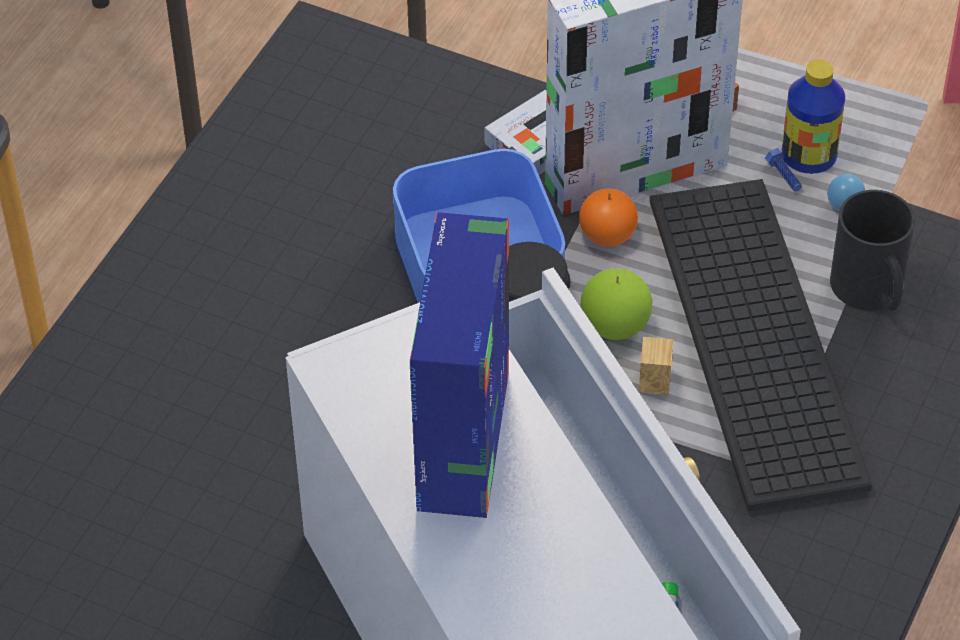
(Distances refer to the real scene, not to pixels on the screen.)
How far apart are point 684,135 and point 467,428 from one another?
0.785 metres

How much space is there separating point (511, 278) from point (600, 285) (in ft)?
0.416

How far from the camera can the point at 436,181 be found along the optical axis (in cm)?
291.4

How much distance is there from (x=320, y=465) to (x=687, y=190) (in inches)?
26.25

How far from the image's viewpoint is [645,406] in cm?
242.4

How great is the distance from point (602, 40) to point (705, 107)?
0.643ft

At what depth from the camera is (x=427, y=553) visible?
2.311 meters

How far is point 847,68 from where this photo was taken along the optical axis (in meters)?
4.129

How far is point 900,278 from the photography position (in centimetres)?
277.4

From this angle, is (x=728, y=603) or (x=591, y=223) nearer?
(x=728, y=603)

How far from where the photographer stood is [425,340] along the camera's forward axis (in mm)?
2189

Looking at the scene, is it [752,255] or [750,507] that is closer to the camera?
[750,507]

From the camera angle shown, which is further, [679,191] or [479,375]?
[679,191]

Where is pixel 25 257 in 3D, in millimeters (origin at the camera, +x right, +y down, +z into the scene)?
(-621, -85, 3609)

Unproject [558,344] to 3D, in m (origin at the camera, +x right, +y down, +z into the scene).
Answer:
(0.075, 0.024, 2.538)

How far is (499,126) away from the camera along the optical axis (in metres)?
2.999

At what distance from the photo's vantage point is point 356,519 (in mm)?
2421
